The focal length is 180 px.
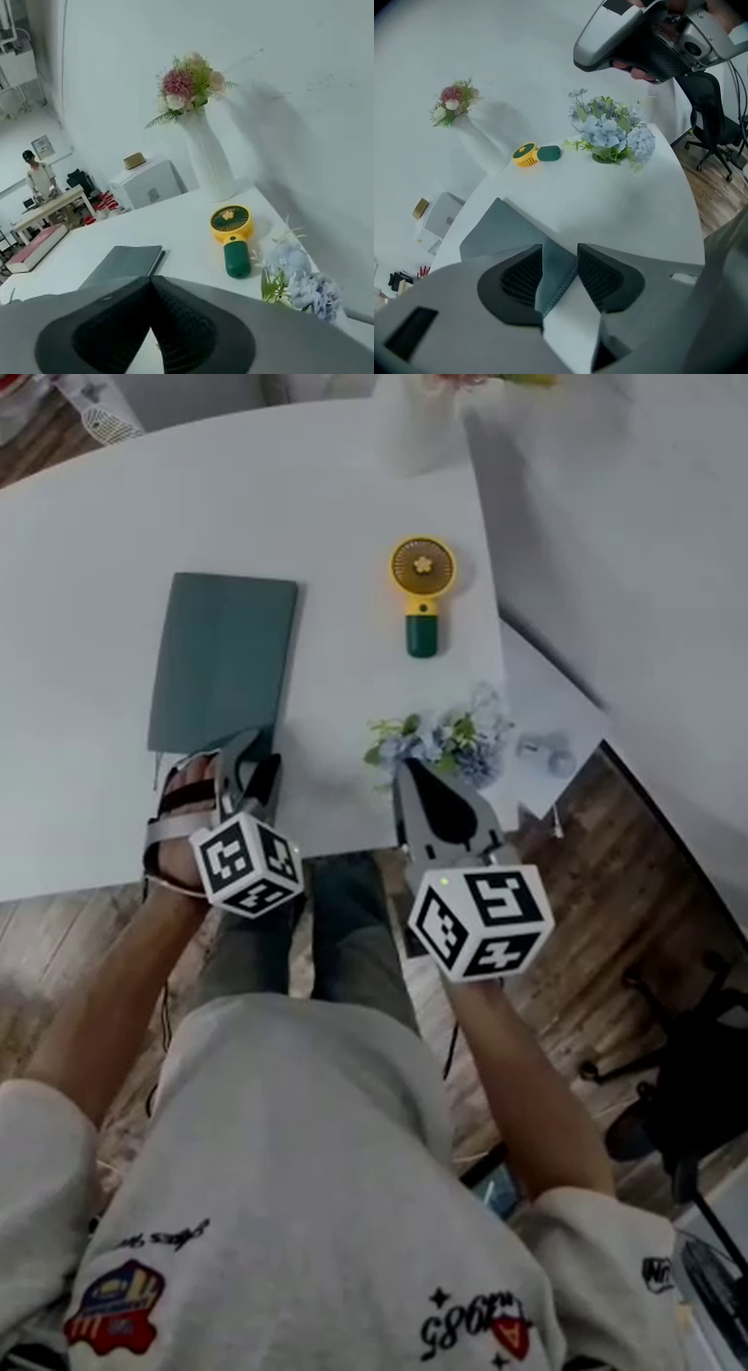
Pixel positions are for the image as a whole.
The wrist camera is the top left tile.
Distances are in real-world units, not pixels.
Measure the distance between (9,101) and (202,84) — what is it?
5.070m

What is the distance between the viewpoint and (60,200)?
195.8 centimetres

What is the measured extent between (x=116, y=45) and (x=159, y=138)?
1.793 ft

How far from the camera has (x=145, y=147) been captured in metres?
1.082

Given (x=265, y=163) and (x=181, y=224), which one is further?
(x=265, y=163)

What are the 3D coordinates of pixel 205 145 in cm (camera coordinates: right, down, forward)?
(4.4, -9.9, 42.7)

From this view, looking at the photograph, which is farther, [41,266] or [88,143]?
[88,143]

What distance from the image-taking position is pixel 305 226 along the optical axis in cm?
53.2

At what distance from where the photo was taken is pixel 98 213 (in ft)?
5.996

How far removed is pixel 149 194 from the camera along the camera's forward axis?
0.873 m

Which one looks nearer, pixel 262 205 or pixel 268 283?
pixel 268 283

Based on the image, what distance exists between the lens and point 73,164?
422.9cm

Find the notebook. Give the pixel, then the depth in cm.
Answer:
(126, 265), 34.7 cm

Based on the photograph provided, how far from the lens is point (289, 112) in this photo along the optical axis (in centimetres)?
41.4

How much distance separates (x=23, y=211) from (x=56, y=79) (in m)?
3.539

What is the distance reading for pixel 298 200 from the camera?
1.690ft

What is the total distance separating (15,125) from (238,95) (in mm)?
5472

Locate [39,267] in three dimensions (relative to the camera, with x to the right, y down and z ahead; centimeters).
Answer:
(-50.3, 29.3, 46.4)
